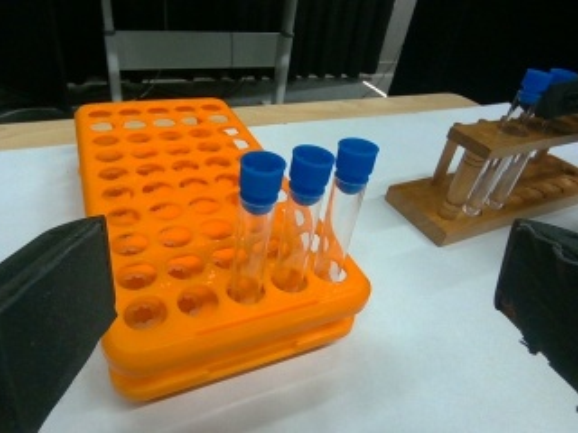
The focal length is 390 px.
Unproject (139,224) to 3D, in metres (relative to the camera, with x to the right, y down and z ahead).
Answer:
(-0.079, 0.004, 0.202)

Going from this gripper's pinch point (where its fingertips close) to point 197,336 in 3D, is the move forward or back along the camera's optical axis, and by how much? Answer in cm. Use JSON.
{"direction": "forward", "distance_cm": 4.4}

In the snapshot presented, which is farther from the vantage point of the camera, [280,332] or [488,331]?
[488,331]

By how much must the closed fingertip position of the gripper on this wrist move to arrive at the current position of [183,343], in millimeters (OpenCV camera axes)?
(-46, 44, 41)

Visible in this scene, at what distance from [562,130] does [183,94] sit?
1.964 m

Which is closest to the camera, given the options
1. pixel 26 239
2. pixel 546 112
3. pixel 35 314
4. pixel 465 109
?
pixel 35 314

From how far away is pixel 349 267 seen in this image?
20.2 cm

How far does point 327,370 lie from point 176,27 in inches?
77.40

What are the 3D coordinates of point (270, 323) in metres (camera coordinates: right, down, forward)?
(-0.009, 0.047, 0.171)

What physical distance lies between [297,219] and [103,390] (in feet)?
0.403

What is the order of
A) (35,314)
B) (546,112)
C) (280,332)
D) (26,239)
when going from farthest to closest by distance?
1. (546,112)
2. (26,239)
3. (280,332)
4. (35,314)

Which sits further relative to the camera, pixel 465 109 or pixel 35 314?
pixel 465 109

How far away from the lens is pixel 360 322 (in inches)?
9.37

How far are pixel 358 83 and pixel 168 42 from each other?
140.7cm

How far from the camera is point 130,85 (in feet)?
6.480

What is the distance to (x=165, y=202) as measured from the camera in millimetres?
222

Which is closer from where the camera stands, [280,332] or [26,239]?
[280,332]

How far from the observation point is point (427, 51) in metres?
1.430

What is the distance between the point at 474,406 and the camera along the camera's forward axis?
8.11 inches

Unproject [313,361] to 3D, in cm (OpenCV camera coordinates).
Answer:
(1.3, 7.8, 21.1)

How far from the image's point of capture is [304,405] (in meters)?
0.191

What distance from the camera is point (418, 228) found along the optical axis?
323 millimetres

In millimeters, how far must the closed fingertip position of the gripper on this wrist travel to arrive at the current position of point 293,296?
74

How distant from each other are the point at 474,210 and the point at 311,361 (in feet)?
0.644

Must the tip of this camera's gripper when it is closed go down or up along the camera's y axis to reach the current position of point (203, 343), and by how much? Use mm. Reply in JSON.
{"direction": "down", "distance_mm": 45}

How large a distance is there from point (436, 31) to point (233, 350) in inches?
58.75

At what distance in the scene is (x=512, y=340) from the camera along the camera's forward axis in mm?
246
